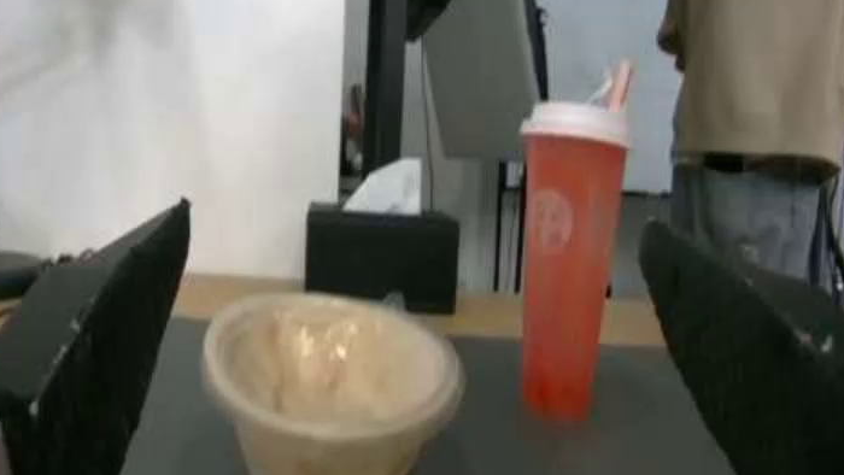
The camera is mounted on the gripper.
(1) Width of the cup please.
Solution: It measures about 6.5 centimeters.
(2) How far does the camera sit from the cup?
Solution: I'd estimate 43.7 centimeters.
